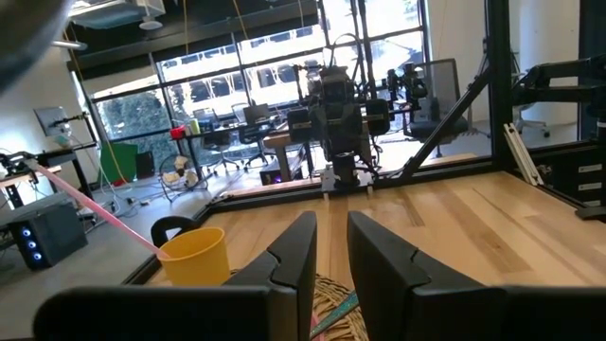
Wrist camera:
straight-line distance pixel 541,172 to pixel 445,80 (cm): 280.2
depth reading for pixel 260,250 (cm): 57.3
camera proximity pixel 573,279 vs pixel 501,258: pixel 573,279
